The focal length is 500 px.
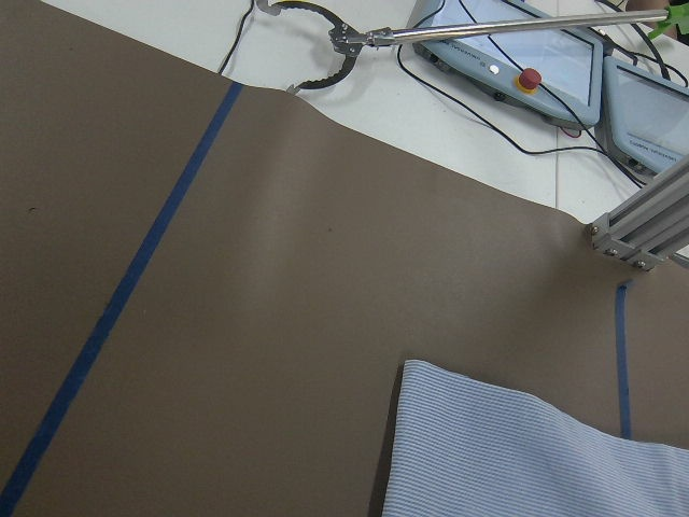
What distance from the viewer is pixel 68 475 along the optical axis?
27.7 cm

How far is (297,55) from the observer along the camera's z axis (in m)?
0.643

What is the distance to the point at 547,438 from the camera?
364 millimetres

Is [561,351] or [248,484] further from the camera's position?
[561,351]

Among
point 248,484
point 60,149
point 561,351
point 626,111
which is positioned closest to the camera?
point 248,484

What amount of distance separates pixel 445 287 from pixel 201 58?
16.03 inches

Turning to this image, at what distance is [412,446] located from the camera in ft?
1.110

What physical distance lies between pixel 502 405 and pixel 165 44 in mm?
535

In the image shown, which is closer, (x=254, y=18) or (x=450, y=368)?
(x=450, y=368)

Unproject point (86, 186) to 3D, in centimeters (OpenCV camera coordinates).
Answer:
(-18.6, -5.4, 36.1)

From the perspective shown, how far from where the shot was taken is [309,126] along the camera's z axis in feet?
1.479

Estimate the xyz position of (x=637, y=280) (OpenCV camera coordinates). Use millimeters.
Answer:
(282, 18, 481)

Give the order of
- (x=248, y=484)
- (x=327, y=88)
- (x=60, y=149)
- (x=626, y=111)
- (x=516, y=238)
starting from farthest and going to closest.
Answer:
(x=626, y=111) → (x=327, y=88) → (x=516, y=238) → (x=60, y=149) → (x=248, y=484)

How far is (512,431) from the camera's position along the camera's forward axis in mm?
362

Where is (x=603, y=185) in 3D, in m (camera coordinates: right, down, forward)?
(0.362, -0.106, 0.700)

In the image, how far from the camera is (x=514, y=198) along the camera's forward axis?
48.3 cm

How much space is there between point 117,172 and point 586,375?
1.323 ft

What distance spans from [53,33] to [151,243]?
0.216 m

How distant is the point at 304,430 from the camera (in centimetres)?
32.6

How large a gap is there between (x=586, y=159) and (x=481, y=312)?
427 millimetres

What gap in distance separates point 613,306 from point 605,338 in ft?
0.122

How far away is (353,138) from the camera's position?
1.508ft

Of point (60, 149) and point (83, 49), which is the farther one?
point (83, 49)
